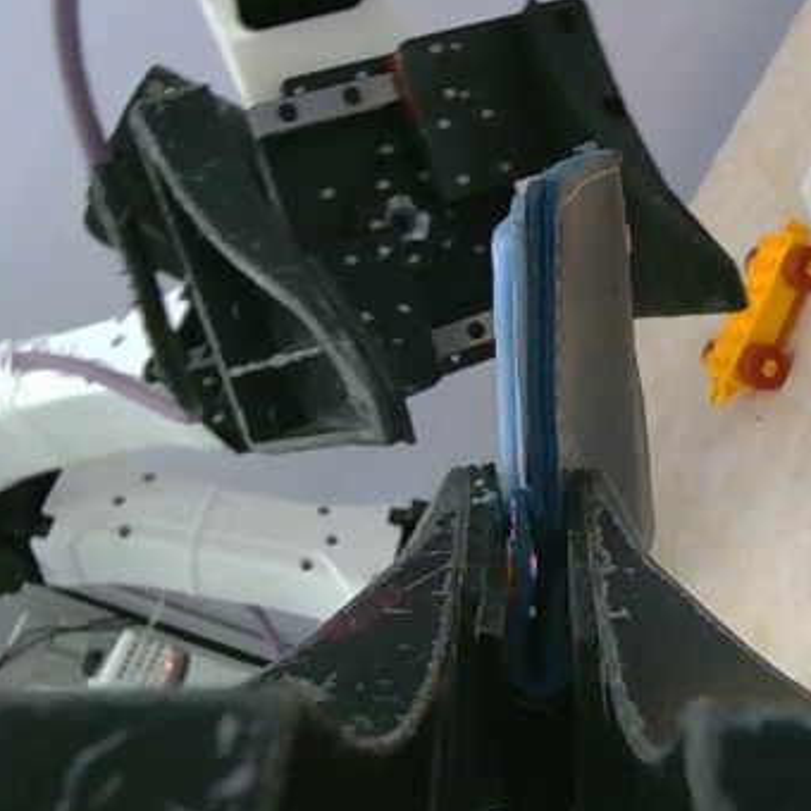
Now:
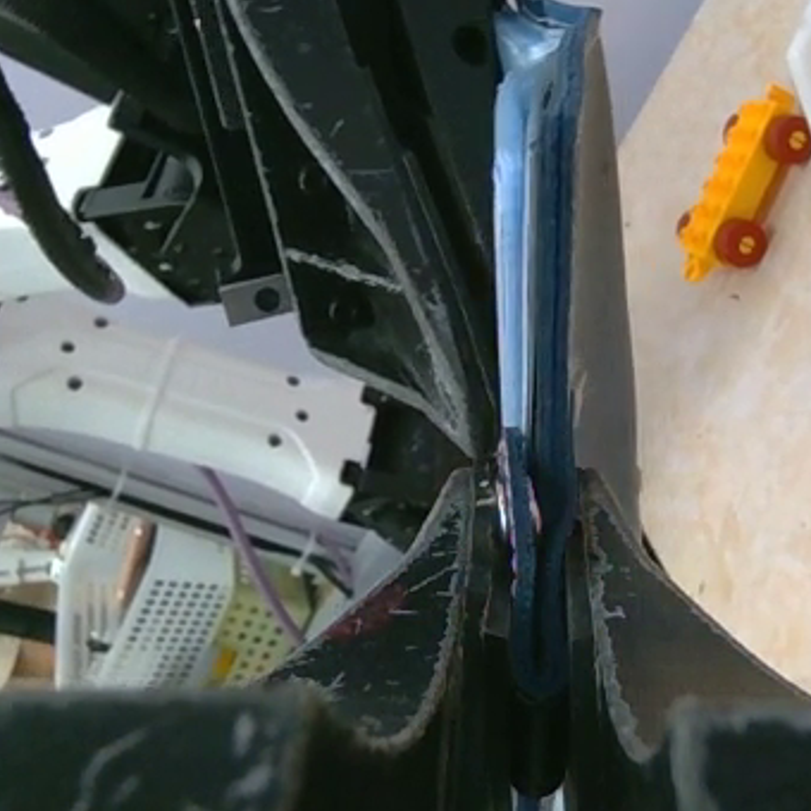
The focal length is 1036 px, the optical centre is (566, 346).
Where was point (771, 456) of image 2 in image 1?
[799, 570]
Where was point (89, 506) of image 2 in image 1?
[124, 634]
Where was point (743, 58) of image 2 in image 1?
[761, 195]
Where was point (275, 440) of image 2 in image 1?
[307, 564]
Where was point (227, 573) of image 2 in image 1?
hidden
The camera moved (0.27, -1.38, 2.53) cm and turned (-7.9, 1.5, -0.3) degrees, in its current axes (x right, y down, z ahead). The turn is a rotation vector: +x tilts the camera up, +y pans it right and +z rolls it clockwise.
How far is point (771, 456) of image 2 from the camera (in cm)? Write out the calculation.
Match in image 1: (799, 570)
Lens distortion: small
Corrected for the turn = (799, 570) rotated by (7.9, -1.5, 0.3) degrees = (766, 424)
Parallax in y = 424 − 456 = -32 px
Pixels from centre = 424 − 346 = 78 px
Depth = (focal length × move down − pixels from centre × move ahead) ÷ parallax = (1036 × (-1.38) − 78 × 2.53) ÷ (-32) = (-1429.68 − 197.34) ÷ (-32) = -1627.02 ÷ (-32) = 50.8 cm
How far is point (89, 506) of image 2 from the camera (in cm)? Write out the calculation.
Match in image 1: (124, 634)
Lens distortion: small
Corrected for the turn = (124, 634) rotated by (7.9, -1.5, 0.3) degrees = (103, 485)
Parallax in y = 485 − 506 = -21 px
Pixels from centre = 485 − 346 = 139 px
Depth = (focal length × move down − pixels from centre × move ahead) ÷ parallax = (1036 × (-1.38) − 139 × 2.53) ÷ (-21) = (-1429.68 − 351.67) ÷ (-21) = -1781.35 ÷ (-21) = 84.8 cm
